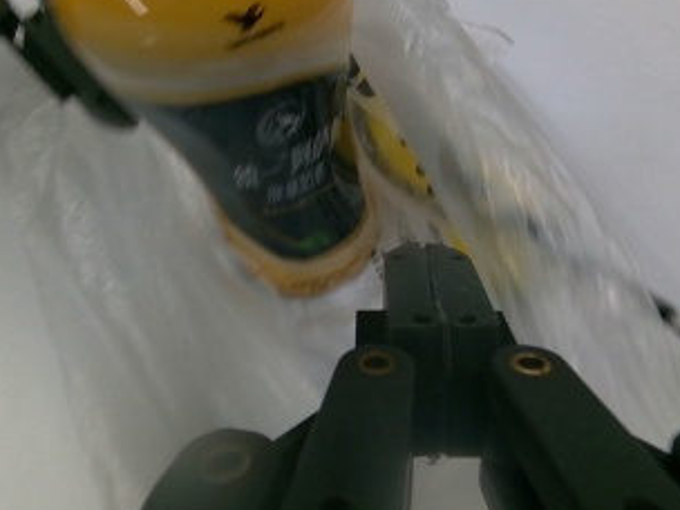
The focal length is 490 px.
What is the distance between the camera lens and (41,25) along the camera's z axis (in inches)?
6.18

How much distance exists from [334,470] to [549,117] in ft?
0.69

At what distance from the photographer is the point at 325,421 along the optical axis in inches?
2.38

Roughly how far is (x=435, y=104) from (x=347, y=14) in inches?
5.34

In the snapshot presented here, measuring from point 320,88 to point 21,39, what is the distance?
0.11 metres

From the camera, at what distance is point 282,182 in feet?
0.42

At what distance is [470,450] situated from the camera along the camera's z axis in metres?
0.08

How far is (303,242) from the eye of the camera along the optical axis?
0.16 m

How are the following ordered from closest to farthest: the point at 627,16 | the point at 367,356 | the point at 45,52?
the point at 367,356
the point at 45,52
the point at 627,16

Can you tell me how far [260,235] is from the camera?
15.4 centimetres

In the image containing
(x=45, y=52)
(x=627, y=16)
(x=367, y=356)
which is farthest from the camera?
(x=627, y=16)

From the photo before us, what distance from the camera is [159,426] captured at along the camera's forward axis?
178mm

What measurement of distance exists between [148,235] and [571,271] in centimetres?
17.2

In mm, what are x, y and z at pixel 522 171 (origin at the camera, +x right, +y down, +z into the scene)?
(79, -36, 204)

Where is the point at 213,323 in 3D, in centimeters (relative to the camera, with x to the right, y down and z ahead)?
(-4.8, 2.6, 19.0)

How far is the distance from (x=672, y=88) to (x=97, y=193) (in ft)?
0.89

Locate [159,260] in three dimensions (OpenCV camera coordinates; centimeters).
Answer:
(-7.2, 0.2, 20.4)

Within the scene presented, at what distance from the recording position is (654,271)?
0.601 feet

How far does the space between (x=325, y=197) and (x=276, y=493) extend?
102 mm

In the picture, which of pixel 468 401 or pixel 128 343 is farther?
pixel 128 343

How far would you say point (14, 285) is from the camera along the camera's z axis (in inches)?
8.37

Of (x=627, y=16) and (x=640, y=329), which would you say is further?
(x=627, y=16)

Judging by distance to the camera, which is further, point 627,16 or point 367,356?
point 627,16
